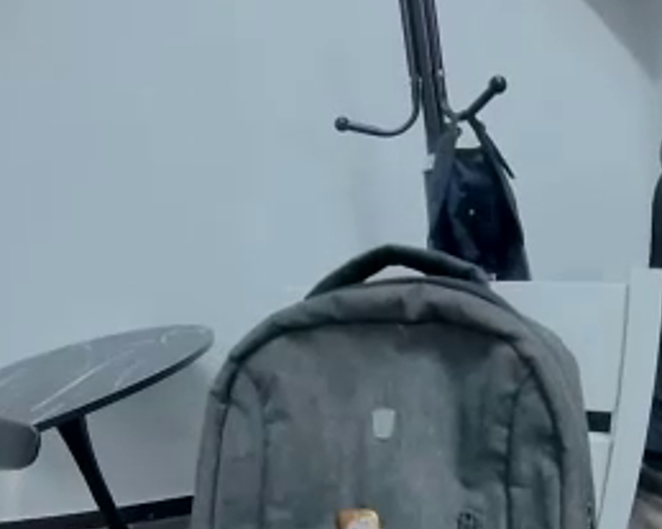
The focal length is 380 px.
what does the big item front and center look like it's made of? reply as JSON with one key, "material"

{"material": "fabric"}

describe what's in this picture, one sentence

A grey backpack stands in front of a pale wall, with a dark round-topped table on the left and a dark bag hanging from a black coat stand behind it.

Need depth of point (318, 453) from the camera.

274 millimeters

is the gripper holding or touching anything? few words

nothing that I can see

